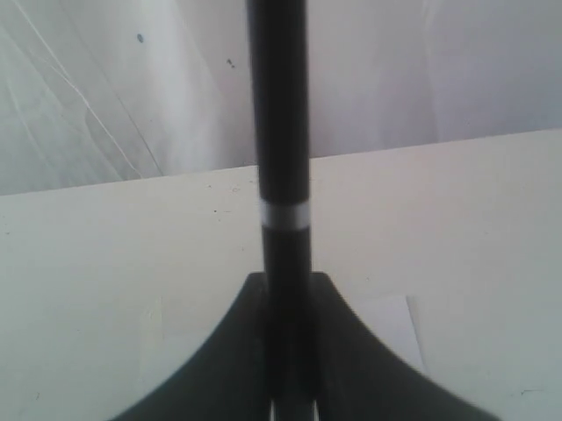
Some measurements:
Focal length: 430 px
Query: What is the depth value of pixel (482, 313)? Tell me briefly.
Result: The depth is 0.297m.
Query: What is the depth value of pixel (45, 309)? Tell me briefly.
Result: The depth is 0.432m.
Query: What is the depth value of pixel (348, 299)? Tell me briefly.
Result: The depth is 0.336m.
